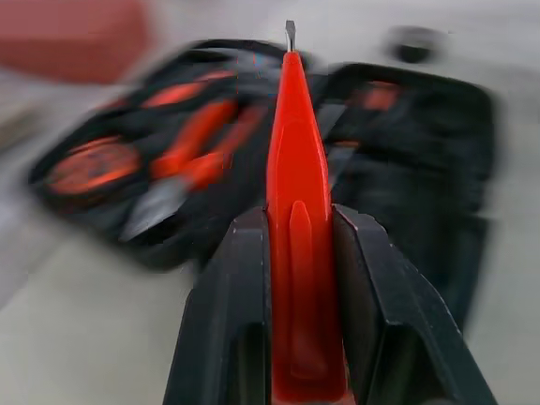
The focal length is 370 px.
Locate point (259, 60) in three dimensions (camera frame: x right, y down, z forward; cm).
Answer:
(-1.1, -13.6, 35.3)

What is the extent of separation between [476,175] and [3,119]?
14.46 inches

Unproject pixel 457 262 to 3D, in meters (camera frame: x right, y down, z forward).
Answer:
(0.100, 0.033, 0.198)

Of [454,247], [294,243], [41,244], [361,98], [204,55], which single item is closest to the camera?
[294,243]

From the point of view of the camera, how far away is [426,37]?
412 millimetres

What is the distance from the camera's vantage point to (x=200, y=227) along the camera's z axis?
0.212m

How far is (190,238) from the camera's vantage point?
0.209 m

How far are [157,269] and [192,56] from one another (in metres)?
0.237

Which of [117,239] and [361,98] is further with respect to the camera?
[361,98]

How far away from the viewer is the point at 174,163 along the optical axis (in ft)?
0.822

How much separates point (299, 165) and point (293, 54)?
0.147 ft

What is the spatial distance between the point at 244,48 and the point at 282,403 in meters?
0.347

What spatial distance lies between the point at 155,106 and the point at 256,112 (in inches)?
3.22

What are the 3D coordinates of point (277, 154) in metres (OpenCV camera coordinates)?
(0.002, -0.013, 0.098)

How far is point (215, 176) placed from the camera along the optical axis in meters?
0.244

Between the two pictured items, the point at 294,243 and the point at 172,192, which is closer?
the point at 294,243

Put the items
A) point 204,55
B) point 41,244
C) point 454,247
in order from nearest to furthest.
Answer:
point 454,247, point 41,244, point 204,55

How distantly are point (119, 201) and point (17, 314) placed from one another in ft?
0.280

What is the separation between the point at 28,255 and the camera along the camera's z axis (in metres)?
0.235

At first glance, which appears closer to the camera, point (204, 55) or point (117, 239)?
point (117, 239)

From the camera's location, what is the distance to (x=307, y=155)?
0.097 m

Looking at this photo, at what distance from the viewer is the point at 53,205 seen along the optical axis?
8.94 inches

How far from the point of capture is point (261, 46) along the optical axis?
36.1cm
